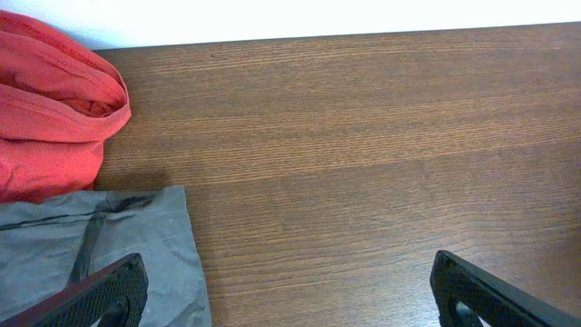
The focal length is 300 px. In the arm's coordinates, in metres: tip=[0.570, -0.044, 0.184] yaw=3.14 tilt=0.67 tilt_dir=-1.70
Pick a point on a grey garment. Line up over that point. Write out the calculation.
Grey garment: pixel (67, 235)
Going straight down, the gripper lands at: (269, 241)
Offset right in the image ~ -0.163 m
Offset up in the image ~ 0.005 m
Image right, in the arm's axes = (cos(yaw), sin(yaw)) = (cos(3.14), sin(3.14)) = (-1.000, 0.002)
Image up, in the arm's axes = (-sin(yaw), cos(yaw)) = (-0.002, -1.000)
Move = offset right * image right + offset up * image up = -0.163 * (-1.000, 0.002) + 0.005 * (-0.002, -1.000) = (0.163, -0.005) m
New position = tip + move = (0.570, -0.044) + (0.163, -0.005) = (0.733, -0.049) m
Distance to move = sqrt(0.163**2 + (-0.005)**2) = 0.163 m
Lined up before moving (within 0.02 m)? 0.163 >= 0.02, so no
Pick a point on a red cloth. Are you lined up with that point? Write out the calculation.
Red cloth: pixel (64, 90)
Going straight down, the gripper lands at: (269, 241)
Offset right in the image ~ -0.183 m
Offset up in the image ~ 0.129 m
Image right, in the arm's axes = (cos(yaw), sin(yaw)) = (cos(3.14), sin(3.14)) = (-1.000, 0.002)
Image up, in the arm's axes = (-sin(yaw), cos(yaw)) = (-0.002, -1.000)
Move = offset right * image right + offset up * image up = -0.183 * (-1.000, 0.002) + 0.129 * (-0.002, -1.000) = (0.183, -0.129) m
New position = tip + move = (0.570, -0.044) + (0.183, -0.129) = (0.753, -0.173) m
Distance to move = sqrt(0.183**2 + (-0.129)**2) = 0.224 m
Lined up (within 0.02 m)? 0.224 >= 0.02, so no
